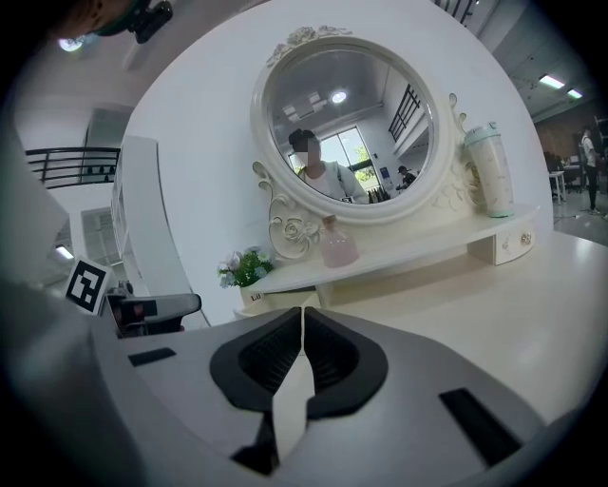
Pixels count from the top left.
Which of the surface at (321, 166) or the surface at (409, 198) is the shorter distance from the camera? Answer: The surface at (409, 198) is in front.
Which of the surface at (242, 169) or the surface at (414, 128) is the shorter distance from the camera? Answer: The surface at (414, 128) is in front.
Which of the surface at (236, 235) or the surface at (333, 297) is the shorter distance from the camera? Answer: The surface at (333, 297) is in front.
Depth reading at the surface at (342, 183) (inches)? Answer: Maybe 13.5 inches.
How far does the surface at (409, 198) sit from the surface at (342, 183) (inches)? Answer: Looks like 6.5 inches.
